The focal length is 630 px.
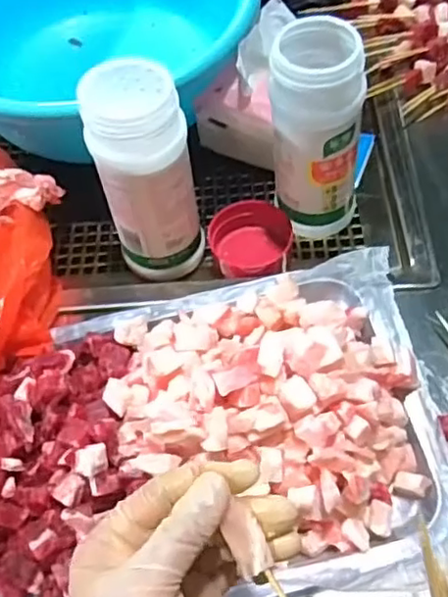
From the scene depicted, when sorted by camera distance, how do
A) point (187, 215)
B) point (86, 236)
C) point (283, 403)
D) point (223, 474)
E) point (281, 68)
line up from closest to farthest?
point (223, 474), point (283, 403), point (281, 68), point (187, 215), point (86, 236)

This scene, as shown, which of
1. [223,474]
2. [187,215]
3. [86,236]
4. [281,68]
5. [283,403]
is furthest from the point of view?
[86,236]

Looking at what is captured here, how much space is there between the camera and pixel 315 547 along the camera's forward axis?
1.171ft

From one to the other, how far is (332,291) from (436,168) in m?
0.158

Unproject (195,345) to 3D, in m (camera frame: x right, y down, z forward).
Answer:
(-0.018, 0.030, 0.395)

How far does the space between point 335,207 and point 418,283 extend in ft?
0.278

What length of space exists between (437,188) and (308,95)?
165mm

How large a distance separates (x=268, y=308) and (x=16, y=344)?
0.563 feet

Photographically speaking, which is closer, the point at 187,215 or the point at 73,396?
the point at 73,396

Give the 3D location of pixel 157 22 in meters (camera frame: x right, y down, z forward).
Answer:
(-0.067, -0.281, 0.657)

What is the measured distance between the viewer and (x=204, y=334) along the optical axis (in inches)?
15.83

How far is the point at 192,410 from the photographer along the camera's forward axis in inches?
13.88

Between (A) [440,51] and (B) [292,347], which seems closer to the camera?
(B) [292,347]

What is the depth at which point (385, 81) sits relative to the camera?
0.560m

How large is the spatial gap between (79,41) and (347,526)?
548 mm

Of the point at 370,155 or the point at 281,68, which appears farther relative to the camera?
the point at 370,155

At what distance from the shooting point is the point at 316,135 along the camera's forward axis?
423 millimetres

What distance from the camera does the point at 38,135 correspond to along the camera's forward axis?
1.860 feet

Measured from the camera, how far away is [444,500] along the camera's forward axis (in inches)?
14.19

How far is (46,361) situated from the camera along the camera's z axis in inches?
15.92

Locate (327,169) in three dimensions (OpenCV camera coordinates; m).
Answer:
(0.074, -0.091, 0.445)

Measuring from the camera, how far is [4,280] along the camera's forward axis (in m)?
0.424

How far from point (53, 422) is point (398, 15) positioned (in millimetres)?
477
